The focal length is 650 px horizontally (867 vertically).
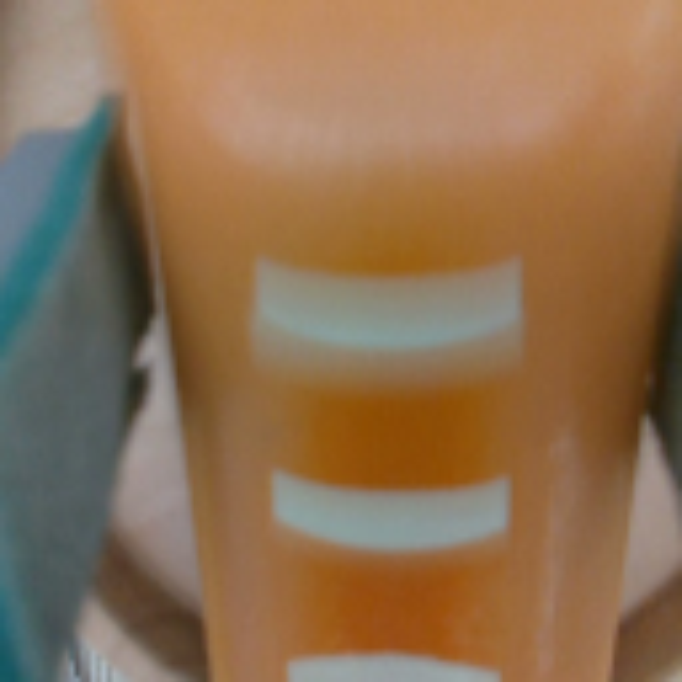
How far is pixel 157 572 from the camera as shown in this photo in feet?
0.425

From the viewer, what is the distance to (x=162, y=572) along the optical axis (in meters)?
0.130
